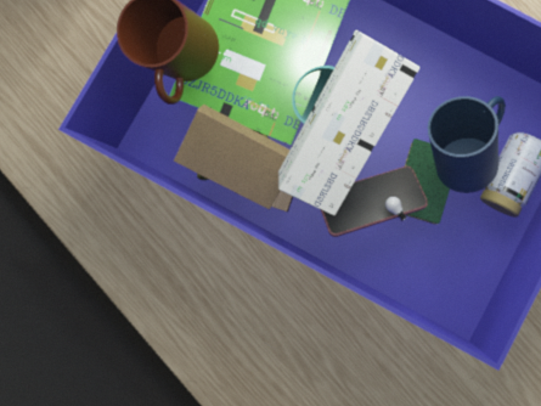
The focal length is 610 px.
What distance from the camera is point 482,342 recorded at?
79.4cm

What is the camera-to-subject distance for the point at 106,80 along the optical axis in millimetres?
808

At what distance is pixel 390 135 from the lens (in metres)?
0.892

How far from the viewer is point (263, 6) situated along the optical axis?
2.627ft

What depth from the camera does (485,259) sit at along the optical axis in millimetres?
862

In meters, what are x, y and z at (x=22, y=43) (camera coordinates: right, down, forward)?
(-0.370, -0.243, 0.978)

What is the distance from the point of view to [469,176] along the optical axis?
30.04 inches

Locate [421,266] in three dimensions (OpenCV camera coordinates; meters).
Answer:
(0.220, 0.093, 0.874)

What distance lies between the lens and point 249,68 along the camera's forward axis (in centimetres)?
80.6

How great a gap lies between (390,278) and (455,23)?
1.246 ft

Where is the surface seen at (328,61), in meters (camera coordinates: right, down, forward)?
(0.088, -0.213, 0.911)

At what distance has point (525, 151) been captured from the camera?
80.3 cm

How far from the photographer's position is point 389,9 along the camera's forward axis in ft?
2.965
